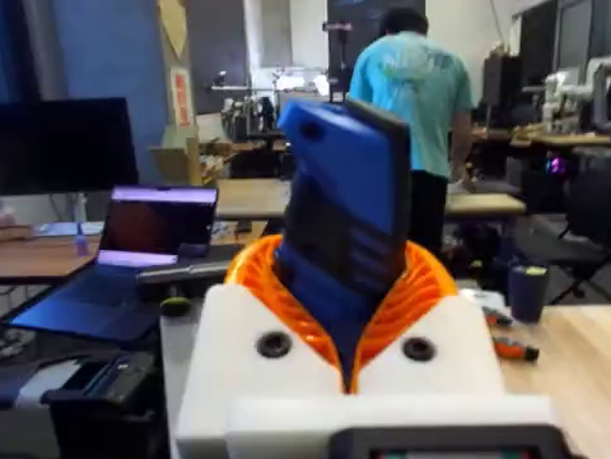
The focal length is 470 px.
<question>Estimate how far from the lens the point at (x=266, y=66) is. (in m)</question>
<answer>5.48</answer>
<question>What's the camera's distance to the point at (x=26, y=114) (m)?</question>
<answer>1.64</answer>
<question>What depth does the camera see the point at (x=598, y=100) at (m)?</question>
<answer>4.18</answer>
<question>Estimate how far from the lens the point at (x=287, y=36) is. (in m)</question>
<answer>5.41</answer>
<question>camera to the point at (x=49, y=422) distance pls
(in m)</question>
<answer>0.35</answer>
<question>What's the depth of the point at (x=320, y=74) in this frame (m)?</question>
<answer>5.41</answer>
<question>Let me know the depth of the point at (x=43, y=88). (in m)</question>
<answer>3.44</answer>
